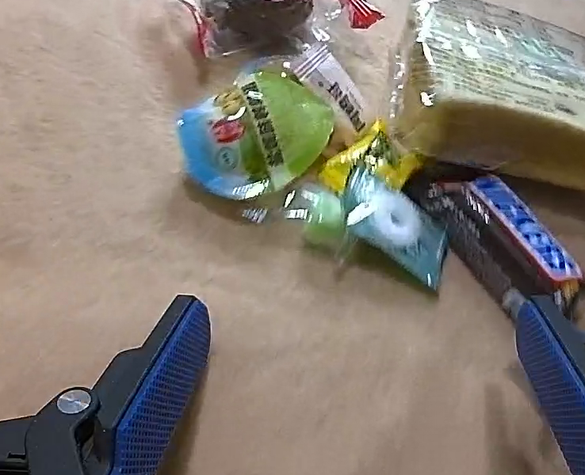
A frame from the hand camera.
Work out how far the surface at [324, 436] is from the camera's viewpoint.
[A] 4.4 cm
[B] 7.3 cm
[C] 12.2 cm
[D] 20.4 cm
C
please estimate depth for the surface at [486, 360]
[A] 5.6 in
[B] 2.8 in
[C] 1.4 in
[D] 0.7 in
A
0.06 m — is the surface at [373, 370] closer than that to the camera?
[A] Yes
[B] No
B
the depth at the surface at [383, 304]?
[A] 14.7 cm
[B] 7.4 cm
A
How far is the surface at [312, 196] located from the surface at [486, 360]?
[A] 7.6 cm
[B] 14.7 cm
A
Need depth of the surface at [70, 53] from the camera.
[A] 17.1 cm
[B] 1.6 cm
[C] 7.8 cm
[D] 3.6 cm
A
